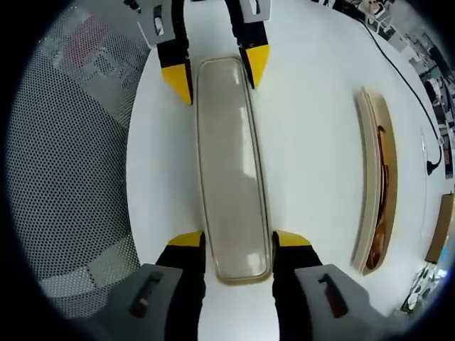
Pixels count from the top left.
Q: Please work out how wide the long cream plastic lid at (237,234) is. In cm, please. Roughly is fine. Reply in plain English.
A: The long cream plastic lid at (237,234) is roughly 5 centimetres across.
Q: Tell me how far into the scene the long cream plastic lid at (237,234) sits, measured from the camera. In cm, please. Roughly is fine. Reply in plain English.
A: Along the camera's viewing axis, the long cream plastic lid at (237,234) is 12 centimetres out.
